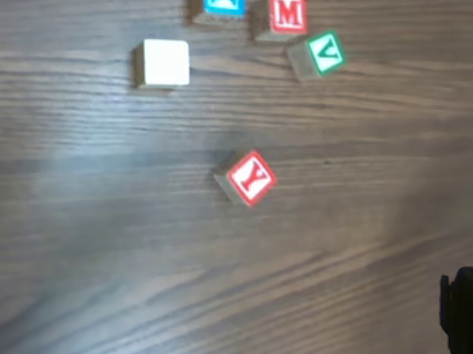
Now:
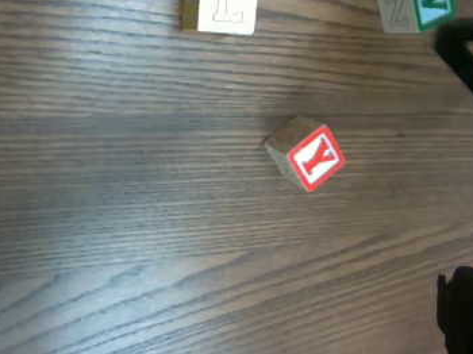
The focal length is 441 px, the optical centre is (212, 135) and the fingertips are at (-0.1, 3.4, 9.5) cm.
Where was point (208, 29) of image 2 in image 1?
[152, 82]
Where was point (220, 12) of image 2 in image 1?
[160, 70]
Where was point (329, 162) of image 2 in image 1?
[262, 181]
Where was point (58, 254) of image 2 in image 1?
[45, 276]
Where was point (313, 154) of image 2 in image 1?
[249, 174]
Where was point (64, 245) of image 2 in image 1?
[49, 267]
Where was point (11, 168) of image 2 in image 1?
[7, 201]
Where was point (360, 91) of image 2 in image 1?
[285, 127]
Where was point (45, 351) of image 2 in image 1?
out of view
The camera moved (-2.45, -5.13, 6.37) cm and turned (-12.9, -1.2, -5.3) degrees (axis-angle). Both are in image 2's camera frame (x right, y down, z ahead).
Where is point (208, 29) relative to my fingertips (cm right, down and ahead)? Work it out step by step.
In image 1: (152, 82)
Lens distortion: small
Corrected for the turn = (152, 82) rotated by (12.9, 1.2, 5.3) degrees = (168, -28)
Shift in y = -28 − 29 = -57 px
Pixels from centre = -28 − 135 = -163 px
Depth = (focal length × move down − pixels from centre × move ahead) / shift = (441 × (-5.13) − (-163) × 6.37) / (-57) = (-2262.33 − (-1038.31)) / (-57) = -1224.02 / (-57) = 21.5 cm
Right of the camera = (x − centre x) × depth / focal length = (208 − 212) × 21.5 / 441 = -0.2 cm
Down from the camera = (y − centre y) × depth / focal length = (29 − 135) × 21.5 / 441 = -5.2 cm
Offset = (right, down, depth) − fingertips = (-0.2, -5.2, 21.5) − (-0.1, 3.4, 9.5) = (-0.1, -8.6, 12.0) cm
If I closed now, would that point be between the fingertips? no
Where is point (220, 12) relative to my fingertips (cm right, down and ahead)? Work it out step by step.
In image 1: (160, 70)
Lens distortion: small
Corrected for the turn = (160, 70) rotated by (12.9, 1.2, 5.3) degrees = (178, -41)
Shift in y = -41 − 12 = -53 px
Pixels from centre = -41 − 135 = -176 px
Depth = (focal length × move down − pixels from centre × move ahead) / shift = (441 × (-5.13) − (-176) × 6.37) / (-53) = (-2262.33 − (-1121.12)) / (-53) = -1141.21 / (-53) = 21.5 cm
Right of the camera = (x − centre x) × depth / focal length = (220 − 212) × 21.5 / 441 = 0.4 cm
Down from the camera = (y − centre y) × depth / focal length = (12 − 135) × 21.5 / 441 = -6.0 cm
Offset = (right, down, depth) − fingertips = (0.4, -6.0, 21.5) − (-0.1, 3.4, 9.5) = (0.5, -9.4, 12.0) cm
If I closed now, would that point be between the fingertips? no
